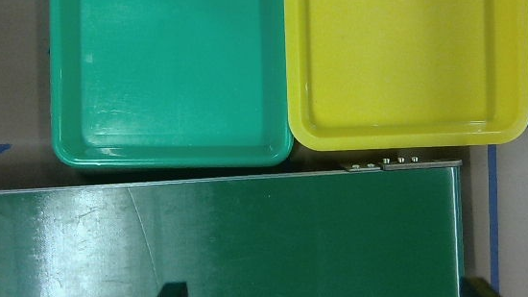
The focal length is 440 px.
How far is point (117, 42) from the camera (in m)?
0.49
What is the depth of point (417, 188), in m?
0.44
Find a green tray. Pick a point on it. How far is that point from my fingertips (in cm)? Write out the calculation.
Where the fingertips would meet: at (321, 293), depth ~ 16.0 cm
Green tray: at (169, 75), depth ~ 49.2 cm
Forward = object depth - fingertip depth = 49.2 - 16.0 = 33.2 cm
Right of the fingertips ~ -14.6 cm
Down from the fingertips ~ -11.6 cm
Straight-line distance = sqrt(forward**2 + right**2 + down**2) = sqrt(33.2**2 + (-14.6)**2 + (-11.6)**2) = 38.1 cm
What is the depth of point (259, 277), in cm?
43.5
